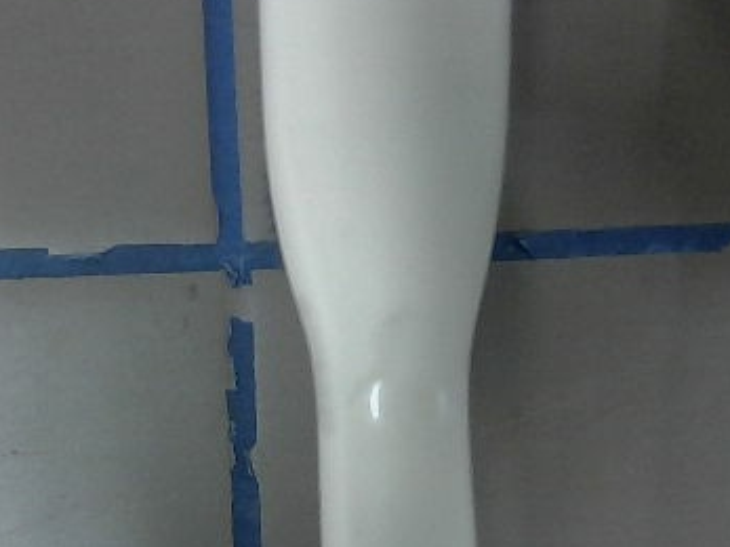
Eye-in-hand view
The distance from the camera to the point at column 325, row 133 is 14.4 centimetres.
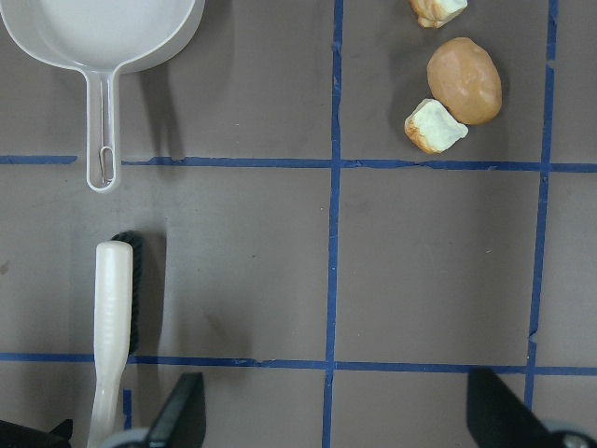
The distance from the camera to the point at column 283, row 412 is 52.3 centimetres.
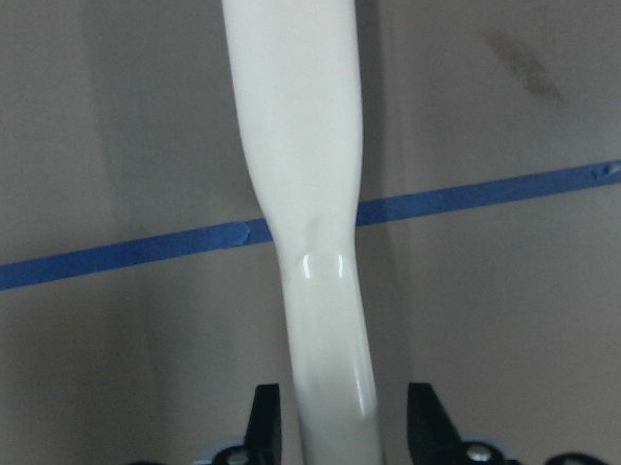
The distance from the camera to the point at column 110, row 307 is 19.6 centimetres.
